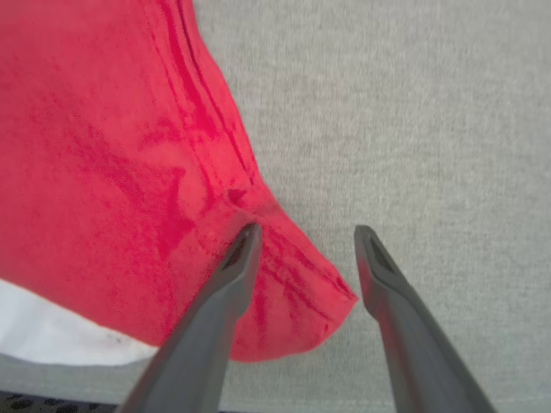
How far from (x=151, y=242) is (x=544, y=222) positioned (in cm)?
19.7

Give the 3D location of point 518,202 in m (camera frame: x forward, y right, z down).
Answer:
(0.134, 0.125, -0.002)

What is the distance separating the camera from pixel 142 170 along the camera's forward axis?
130 millimetres

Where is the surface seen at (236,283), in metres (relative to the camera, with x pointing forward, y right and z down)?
(0.082, -0.011, 0.022)

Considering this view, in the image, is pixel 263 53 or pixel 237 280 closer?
pixel 237 280

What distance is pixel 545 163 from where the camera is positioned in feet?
0.442

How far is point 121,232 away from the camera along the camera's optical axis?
13.2 centimetres

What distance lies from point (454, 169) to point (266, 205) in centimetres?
9.6

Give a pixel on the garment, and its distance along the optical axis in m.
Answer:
(101, 144), 0.131 m

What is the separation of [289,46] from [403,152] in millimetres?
77

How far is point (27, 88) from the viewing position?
5.16 inches

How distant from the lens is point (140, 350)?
133mm

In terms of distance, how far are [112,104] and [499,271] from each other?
0.203m

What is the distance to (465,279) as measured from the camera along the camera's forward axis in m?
0.132

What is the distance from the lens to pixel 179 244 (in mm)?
133

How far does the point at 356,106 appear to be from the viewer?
0.136 meters
